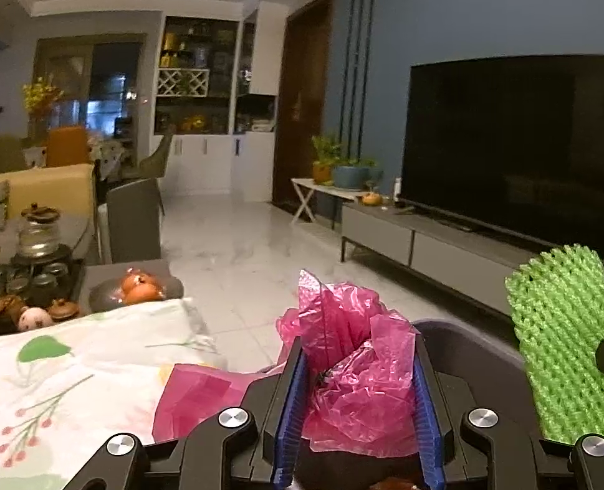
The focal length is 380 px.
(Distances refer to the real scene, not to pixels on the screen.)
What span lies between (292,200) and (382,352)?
3896 mm

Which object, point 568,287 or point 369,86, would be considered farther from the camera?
point 369,86

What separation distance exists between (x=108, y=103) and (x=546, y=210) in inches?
184.65

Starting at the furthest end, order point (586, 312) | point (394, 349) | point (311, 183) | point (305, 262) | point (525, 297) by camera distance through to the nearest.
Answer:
point (311, 183)
point (305, 262)
point (525, 297)
point (586, 312)
point (394, 349)

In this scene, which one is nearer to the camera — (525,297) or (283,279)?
(525,297)

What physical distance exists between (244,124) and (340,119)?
181.8cm

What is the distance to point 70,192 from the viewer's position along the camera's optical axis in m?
1.695

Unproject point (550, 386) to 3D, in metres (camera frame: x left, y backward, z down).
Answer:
(-0.110, -0.136, 0.064)

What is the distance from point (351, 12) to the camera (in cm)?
275.8

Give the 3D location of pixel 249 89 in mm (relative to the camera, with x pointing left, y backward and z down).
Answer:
(658, -4160, -1801)

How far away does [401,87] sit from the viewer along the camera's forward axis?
91.25 inches

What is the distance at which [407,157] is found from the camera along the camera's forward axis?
2095 millimetres

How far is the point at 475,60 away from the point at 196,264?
6.420 feet

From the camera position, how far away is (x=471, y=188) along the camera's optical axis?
67.24 inches

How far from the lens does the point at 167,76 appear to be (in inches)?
167.55

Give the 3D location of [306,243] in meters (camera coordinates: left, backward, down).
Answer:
(-0.032, -2.826, -0.014)

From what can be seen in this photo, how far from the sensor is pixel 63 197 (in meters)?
1.681

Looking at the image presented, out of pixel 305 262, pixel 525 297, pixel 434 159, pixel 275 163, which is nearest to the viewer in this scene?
pixel 525 297

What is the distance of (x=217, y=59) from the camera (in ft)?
14.435

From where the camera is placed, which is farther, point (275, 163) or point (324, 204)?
point (275, 163)

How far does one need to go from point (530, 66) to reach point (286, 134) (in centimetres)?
309.1

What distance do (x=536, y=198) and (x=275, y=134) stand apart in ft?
11.346

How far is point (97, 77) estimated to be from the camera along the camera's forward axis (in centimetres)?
392.4
